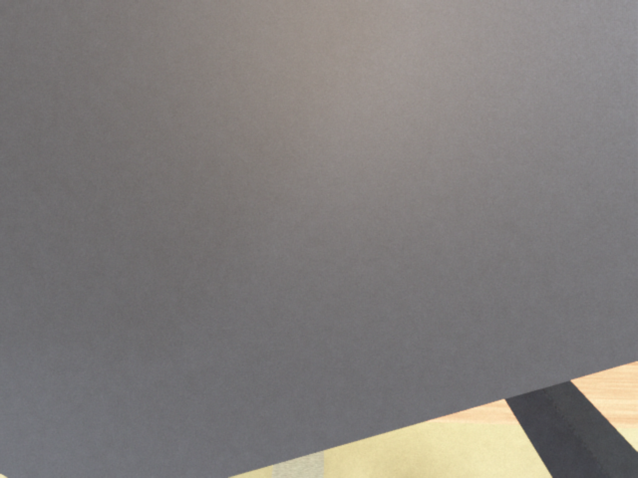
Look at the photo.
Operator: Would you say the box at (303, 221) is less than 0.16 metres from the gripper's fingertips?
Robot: Yes.
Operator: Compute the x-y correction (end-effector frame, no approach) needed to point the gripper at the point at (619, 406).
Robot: Right: 0.111 metres, down: 0.048 metres.
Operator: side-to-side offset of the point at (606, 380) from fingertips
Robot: Right: 0.100 metres.
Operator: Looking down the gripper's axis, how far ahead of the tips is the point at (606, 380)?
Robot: 0.020 metres.
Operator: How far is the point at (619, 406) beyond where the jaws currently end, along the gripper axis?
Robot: 0.021 metres.
